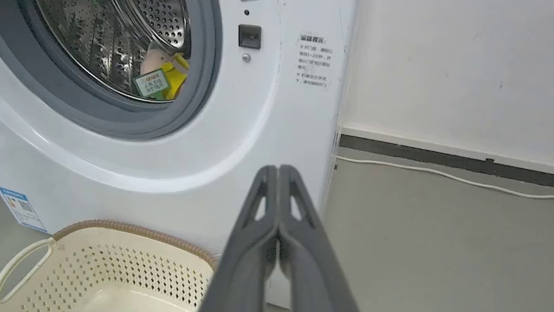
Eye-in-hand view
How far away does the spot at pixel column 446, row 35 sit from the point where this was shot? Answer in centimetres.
74.5
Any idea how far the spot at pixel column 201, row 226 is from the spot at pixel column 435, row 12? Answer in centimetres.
64.8
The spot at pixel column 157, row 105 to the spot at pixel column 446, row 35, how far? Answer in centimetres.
62.9
